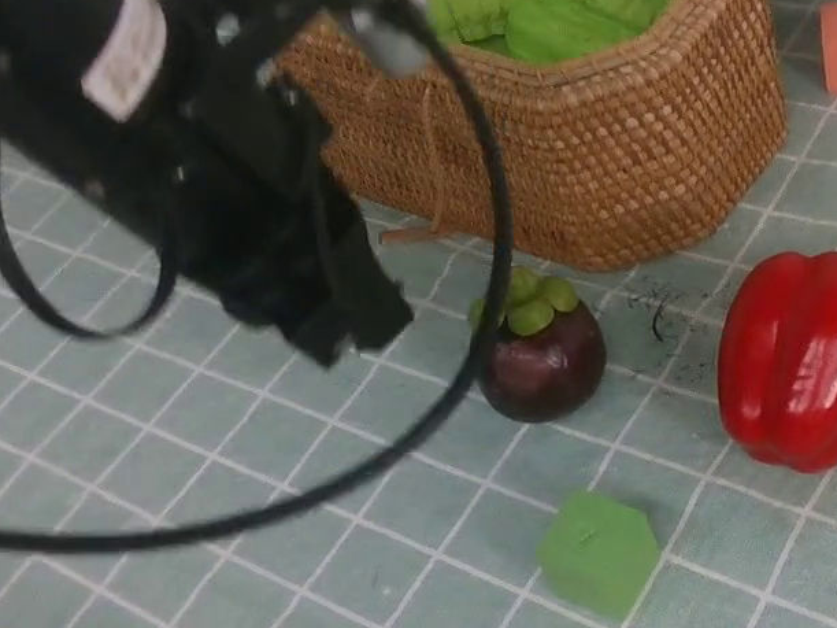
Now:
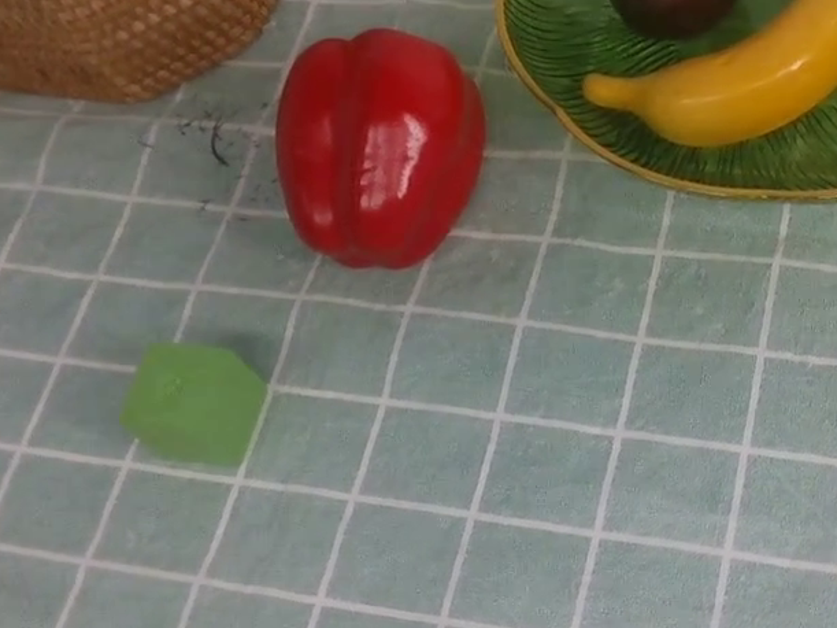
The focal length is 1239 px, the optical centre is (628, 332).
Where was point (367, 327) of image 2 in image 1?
[763, 520]
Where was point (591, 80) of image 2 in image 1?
out of view
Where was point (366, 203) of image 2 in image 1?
[793, 407]
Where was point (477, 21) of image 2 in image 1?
out of view
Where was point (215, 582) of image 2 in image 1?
out of view
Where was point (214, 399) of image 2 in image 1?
[618, 555]
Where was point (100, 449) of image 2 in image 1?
[505, 572]
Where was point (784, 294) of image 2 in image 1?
out of view
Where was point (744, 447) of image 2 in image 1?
out of view
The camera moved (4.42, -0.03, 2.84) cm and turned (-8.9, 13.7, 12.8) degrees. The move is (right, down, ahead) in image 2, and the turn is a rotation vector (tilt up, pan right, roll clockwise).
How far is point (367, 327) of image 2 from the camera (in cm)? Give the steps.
Match in image 1: (763, 520)
Lens distortion: small
Without the rotation = (763, 520) rotated by (8.9, -13.7, -12.8) degrees = (484, 326)
Shift in x = 484 - 367 = 117 px
Pixels from centre = 484 - 628 = -144 px
Depth = (focal length * move right - pixels from centre * move ahead) / shift = (1239 * 4.42 - (-144) * 2.84) / 117 = (5476.38 - (-408.96)) / 117 = 5885.34 / 117 = 50.3 cm
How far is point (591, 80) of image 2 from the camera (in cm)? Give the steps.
Match in image 1: out of view, so can't triangulate
Depth by eye: about 52.2 cm
